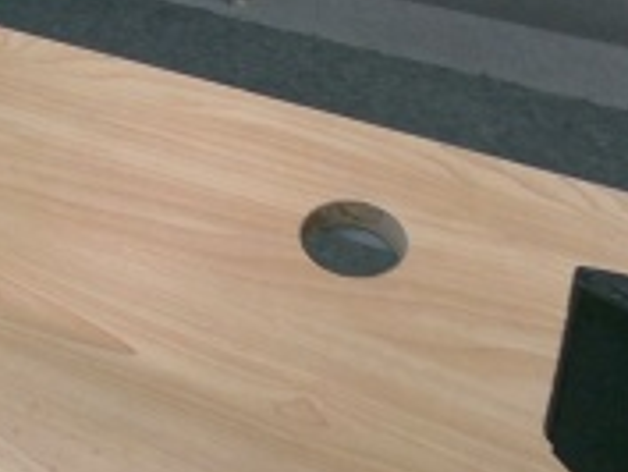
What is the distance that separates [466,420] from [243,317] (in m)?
0.098

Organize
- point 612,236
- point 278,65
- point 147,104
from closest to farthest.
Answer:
point 612,236 < point 147,104 < point 278,65

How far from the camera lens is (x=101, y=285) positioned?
34.3 cm

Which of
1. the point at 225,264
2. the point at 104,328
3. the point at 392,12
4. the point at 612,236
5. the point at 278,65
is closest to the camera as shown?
the point at 104,328

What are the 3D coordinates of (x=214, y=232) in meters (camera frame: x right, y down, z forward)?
(-0.049, -0.002, 0.373)

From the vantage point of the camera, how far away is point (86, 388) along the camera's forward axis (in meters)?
0.305

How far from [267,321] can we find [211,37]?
1.270 m

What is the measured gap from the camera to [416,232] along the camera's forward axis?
0.386 m

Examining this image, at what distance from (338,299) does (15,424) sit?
0.150 m

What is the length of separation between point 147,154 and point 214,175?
4.0cm

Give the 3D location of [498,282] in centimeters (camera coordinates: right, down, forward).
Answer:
(7.9, 2.1, 37.1)

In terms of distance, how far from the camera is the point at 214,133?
1.389ft

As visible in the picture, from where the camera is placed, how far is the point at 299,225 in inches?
15.04

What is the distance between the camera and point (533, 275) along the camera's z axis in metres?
0.375

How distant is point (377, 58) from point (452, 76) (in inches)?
5.39

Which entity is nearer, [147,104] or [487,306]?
[487,306]

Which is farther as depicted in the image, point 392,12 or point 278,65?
point 392,12

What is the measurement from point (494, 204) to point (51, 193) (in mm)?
221

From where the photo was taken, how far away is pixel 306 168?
0.410 metres

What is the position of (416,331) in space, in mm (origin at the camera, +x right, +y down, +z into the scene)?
(42, 41, 346)

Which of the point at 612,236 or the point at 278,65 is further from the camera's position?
the point at 278,65

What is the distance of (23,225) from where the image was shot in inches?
14.29

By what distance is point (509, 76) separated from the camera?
1490 mm
